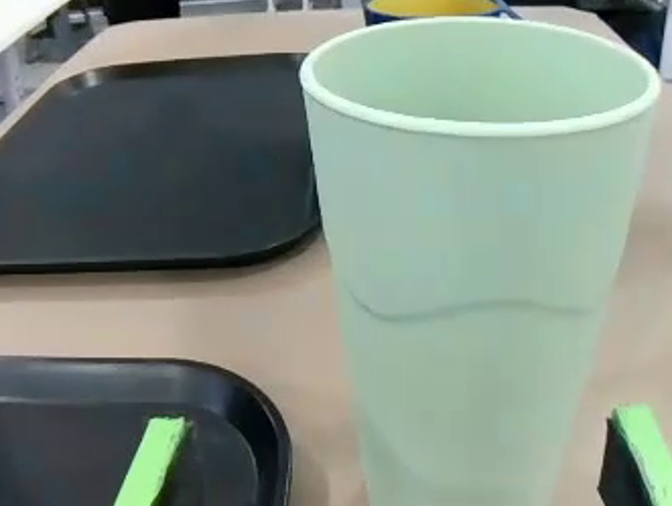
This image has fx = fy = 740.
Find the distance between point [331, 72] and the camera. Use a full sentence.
Point [331, 72] sits 19.0 centimetres from the camera.
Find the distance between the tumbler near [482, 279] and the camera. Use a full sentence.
The tumbler near [482, 279] sits 15.7 centimetres from the camera.
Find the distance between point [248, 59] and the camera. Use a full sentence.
Point [248, 59] sits 66.2 centimetres from the camera.
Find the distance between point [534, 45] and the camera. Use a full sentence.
Point [534, 45] sits 20.4 centimetres from the camera.
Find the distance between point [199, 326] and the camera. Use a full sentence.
Point [199, 326] sits 34.8 centimetres from the camera.
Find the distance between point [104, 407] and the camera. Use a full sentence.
Point [104, 407] sits 29.7 centimetres from the camera.
